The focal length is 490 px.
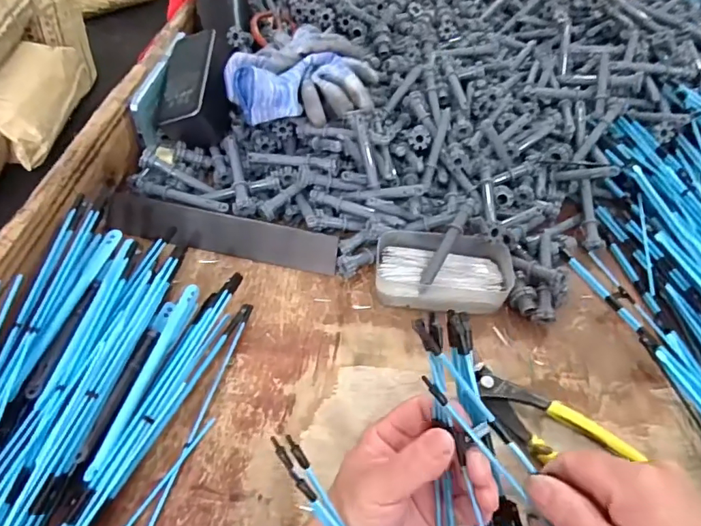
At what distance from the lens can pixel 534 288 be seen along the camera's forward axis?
43.4 cm

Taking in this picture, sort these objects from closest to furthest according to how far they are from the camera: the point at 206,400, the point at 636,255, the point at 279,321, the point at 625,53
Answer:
the point at 206,400
the point at 279,321
the point at 636,255
the point at 625,53

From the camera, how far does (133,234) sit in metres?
0.47

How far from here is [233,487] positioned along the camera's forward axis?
0.33 metres

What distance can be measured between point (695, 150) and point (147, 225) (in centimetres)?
56.4

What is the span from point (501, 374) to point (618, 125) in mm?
343

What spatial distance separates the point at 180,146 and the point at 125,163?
5.7cm

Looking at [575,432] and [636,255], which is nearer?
[575,432]

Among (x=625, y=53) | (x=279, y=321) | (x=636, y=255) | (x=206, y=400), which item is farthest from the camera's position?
(x=625, y=53)

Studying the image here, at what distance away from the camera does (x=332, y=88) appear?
495mm

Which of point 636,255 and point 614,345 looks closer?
point 614,345

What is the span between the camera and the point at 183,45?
55.9 cm

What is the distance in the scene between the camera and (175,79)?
1.723 feet

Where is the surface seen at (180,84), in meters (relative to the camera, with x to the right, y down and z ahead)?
(-0.181, -0.189, 0.515)

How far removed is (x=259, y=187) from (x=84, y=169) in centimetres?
15.4

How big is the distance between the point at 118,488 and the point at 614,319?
421 mm

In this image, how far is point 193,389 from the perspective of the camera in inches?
14.43

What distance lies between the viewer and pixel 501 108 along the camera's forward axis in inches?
21.53

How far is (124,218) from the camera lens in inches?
18.34

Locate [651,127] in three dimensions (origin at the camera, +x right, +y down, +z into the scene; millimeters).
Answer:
(337, -152, 543)

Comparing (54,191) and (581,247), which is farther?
(581,247)

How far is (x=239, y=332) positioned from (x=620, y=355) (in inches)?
12.84

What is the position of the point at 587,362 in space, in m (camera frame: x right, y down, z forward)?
(0.201, 0.085, 0.412)
